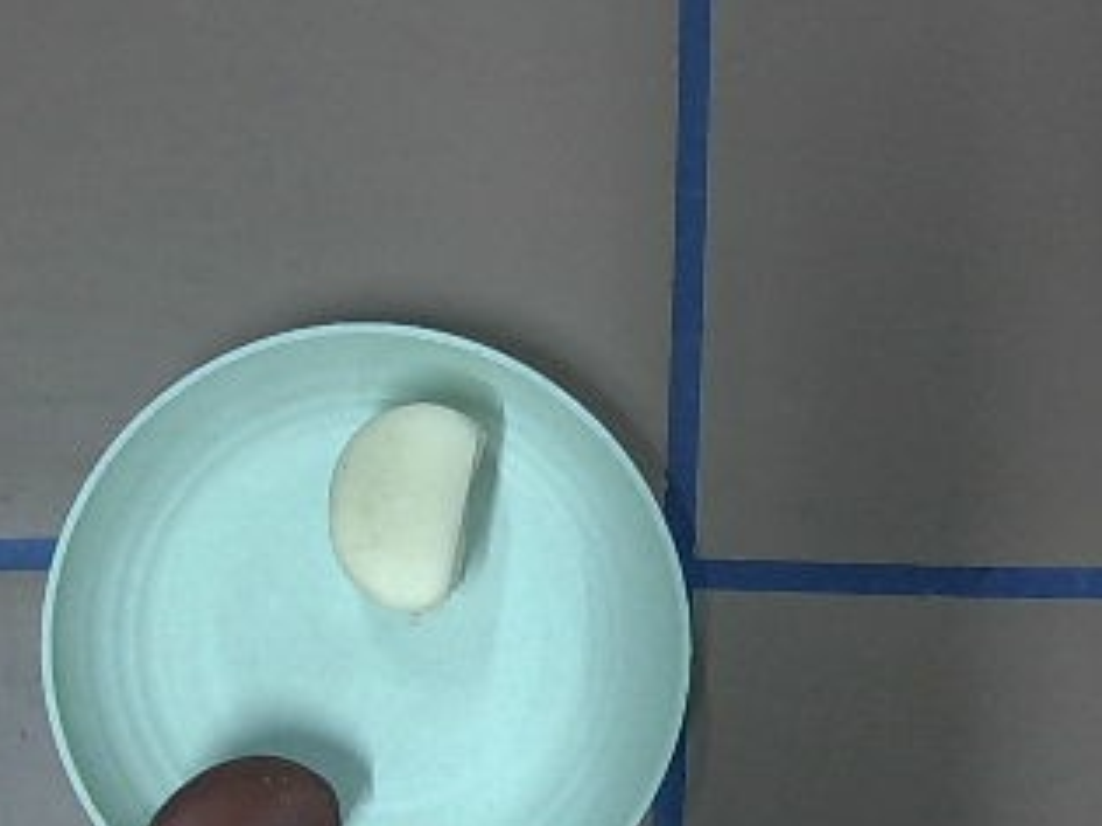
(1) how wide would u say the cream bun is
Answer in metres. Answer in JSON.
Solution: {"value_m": 0.042}
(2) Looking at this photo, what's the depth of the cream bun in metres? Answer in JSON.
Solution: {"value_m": 0.484}
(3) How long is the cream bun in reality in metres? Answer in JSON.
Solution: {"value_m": 0.062}
